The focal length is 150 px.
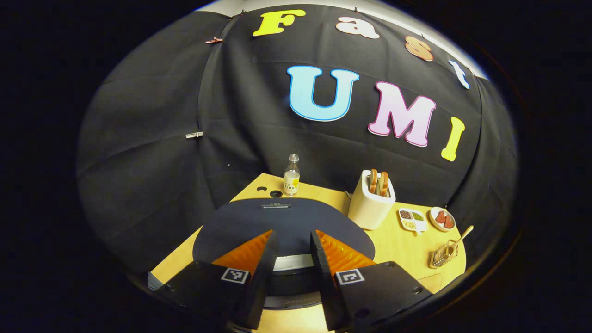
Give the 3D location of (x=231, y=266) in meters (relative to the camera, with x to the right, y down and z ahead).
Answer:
(-0.044, 0.072, 0.069)

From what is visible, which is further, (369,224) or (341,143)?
(341,143)

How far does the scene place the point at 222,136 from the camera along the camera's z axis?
76.8cm

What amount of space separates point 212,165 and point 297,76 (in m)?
0.750

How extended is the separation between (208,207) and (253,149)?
57.4 centimetres

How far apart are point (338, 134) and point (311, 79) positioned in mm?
331

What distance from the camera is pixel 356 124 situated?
2.079ft

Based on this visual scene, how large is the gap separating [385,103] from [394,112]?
6.7 cm

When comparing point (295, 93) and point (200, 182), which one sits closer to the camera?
point (295, 93)

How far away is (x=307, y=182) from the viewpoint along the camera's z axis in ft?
2.707

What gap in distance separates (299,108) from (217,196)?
2.602 ft

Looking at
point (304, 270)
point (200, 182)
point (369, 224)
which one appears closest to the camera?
point (304, 270)

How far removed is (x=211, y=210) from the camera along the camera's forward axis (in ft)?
2.949

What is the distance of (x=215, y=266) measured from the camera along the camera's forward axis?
0.202 feet

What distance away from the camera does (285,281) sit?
87 millimetres

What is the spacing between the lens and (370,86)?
1.749ft

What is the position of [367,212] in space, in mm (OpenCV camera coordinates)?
(225, 161, 443)

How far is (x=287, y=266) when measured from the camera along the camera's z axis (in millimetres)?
103

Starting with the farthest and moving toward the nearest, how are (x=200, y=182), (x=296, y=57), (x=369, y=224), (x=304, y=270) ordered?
(x=200, y=182)
(x=296, y=57)
(x=369, y=224)
(x=304, y=270)

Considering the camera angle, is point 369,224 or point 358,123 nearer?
point 369,224

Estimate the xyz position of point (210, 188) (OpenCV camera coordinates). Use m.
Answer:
(-0.575, 0.140, 0.843)

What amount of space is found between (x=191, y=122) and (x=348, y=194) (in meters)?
0.944

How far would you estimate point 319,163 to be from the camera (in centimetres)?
76.1
